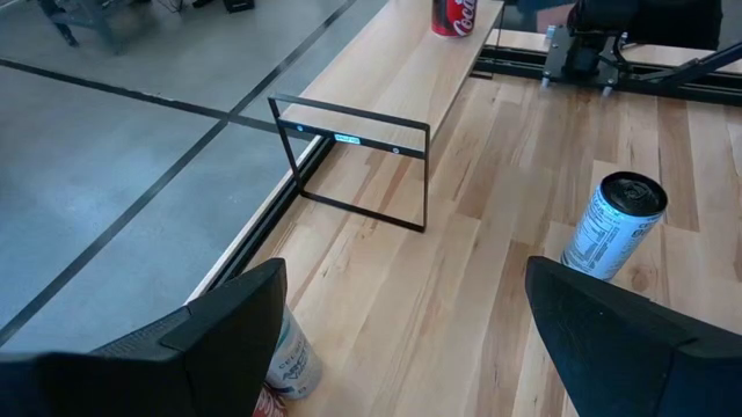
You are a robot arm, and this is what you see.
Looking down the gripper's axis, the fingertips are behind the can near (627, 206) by 21.3 centimeters.
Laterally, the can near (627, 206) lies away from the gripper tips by 21.2 centimeters to the right.
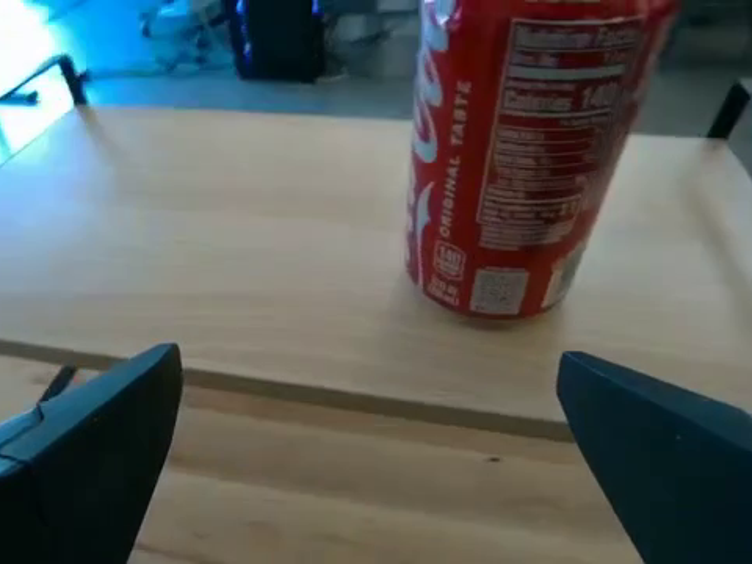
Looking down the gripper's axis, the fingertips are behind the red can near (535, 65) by 3.5 centimeters.
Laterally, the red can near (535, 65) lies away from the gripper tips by 3.7 centimeters to the right.
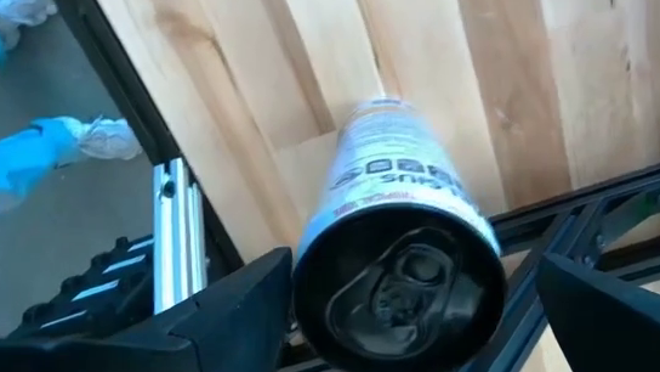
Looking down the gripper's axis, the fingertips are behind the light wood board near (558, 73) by 14.4 centimeters.
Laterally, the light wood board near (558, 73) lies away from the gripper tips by 8.9 centimeters to the right.
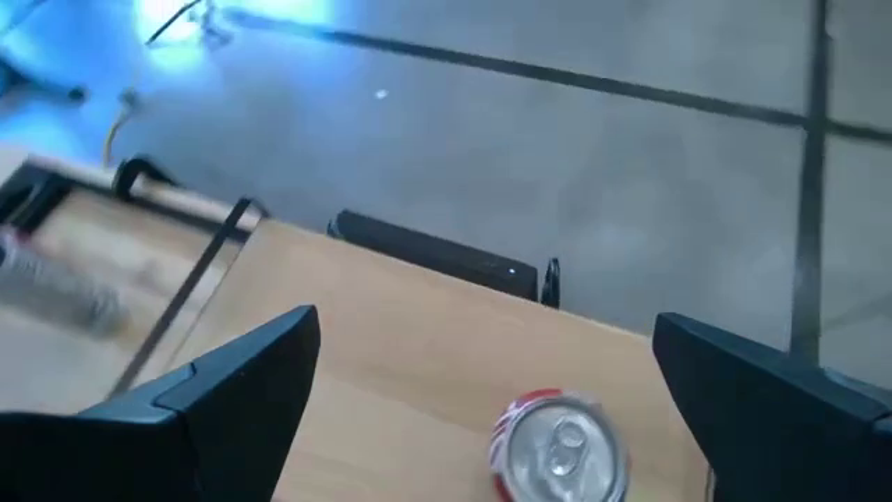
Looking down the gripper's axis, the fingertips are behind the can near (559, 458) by 5.8 centimeters.
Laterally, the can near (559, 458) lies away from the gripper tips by 3.5 centimeters to the right.
